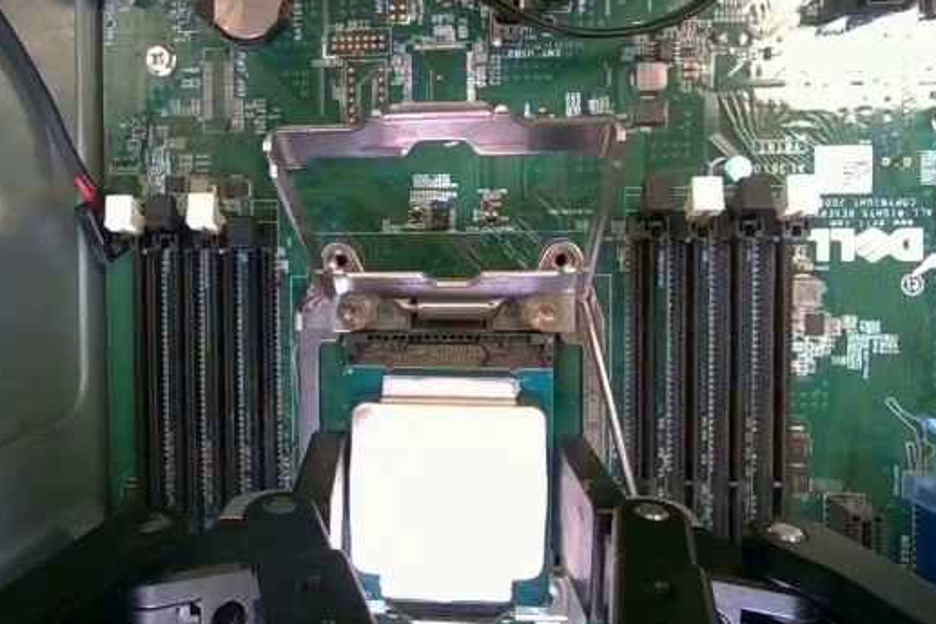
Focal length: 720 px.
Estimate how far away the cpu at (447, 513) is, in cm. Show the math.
Physical size ≈ 3.8 cm
Edge pixels: (445, 602), (450, 406)
Apparent size = √((450 − 445)² + (602 − 406)²) = 196 px
Depth = focal length × physical size ÷ apparent size = 720 × 3.8 ÷ 196 = 14.0 cm
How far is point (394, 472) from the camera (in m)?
0.141
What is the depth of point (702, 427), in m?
0.171
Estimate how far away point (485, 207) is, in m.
0.178
